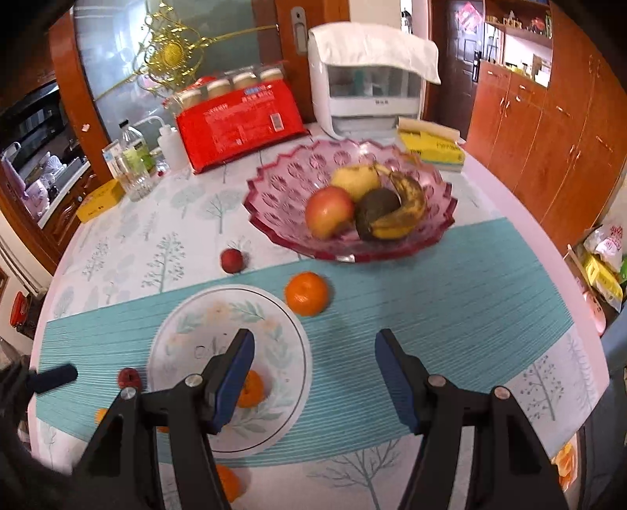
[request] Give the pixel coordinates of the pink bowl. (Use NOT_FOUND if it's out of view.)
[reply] (281, 183)
